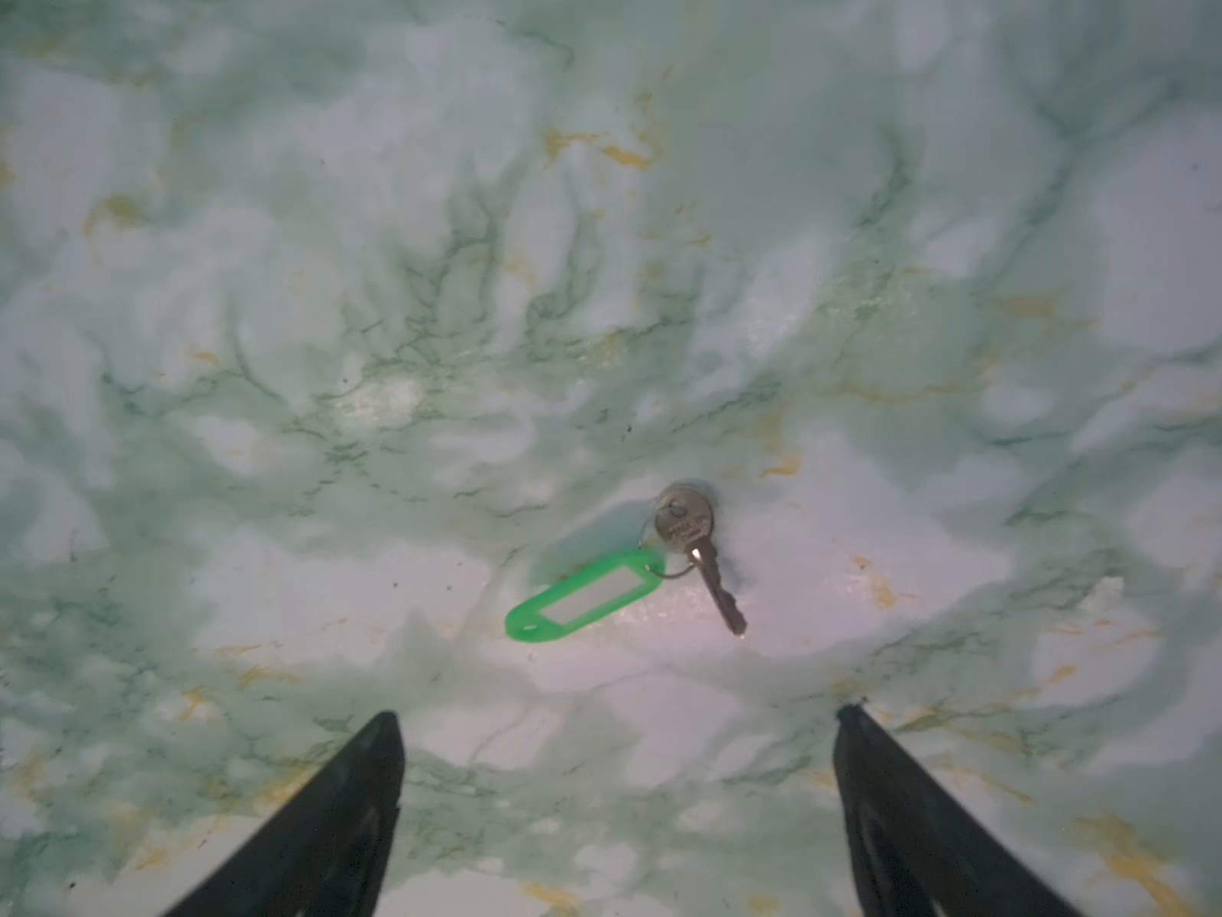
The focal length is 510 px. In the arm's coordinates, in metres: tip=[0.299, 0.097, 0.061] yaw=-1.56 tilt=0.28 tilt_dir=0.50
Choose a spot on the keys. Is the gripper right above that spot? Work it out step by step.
Keys: at (583, 597)
Where the gripper would land: (632, 598)
Gap right in the picture: about -0.014 m
Gap up in the picture: about -0.001 m
Picture right, in the arm's axes = (cos(yaw), sin(yaw)) = (cos(-1.56), sin(-1.56)) = (0.011, -1.000)
Picture up, in the arm's axes = (-sin(yaw), cos(yaw)) = (1.000, 0.011)
Move = gap right * picture right + gap up * picture up = -0.014 * (0.011, -1.000) + (-0.001) * (1.000, 0.011) = (-0.001, 0.014) m
Goal = tip + move = (0.299, 0.097) + (-0.001, 0.014) = (0.298, 0.111) m
Length of the move = sqrt((-0.001)^2 + 0.014^2) = 0.014 m
Lined up (within 0.02 m)? 0.014 < 0.02, so yes
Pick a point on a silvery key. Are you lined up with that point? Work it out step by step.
Silvery key: at (692, 528)
Where the gripper would land: (632, 598)
Gap right in the picture: about 0.016 m
Gap up in the picture: about 0.022 m
Picture right, in the arm's axes = (cos(yaw), sin(yaw)) = (cos(-1.56), sin(-1.56)) = (0.011, -1.000)
Picture up, in the arm's axes = (-sin(yaw), cos(yaw)) = (1.000, 0.011)
Move = gap right * picture right + gap up * picture up = 0.016 * (0.011, -1.000) + 0.022 * (1.000, 0.011) = (0.022, -0.016) m
Goal = tip + move = (0.299, 0.097) + (0.022, -0.016) = (0.321, 0.081) m
Length of the move = sqrt(0.022^2 + (-0.016)^2) = 0.027 m
Lined up (within 0.02 m)? 0.027 >= 0.02, so no
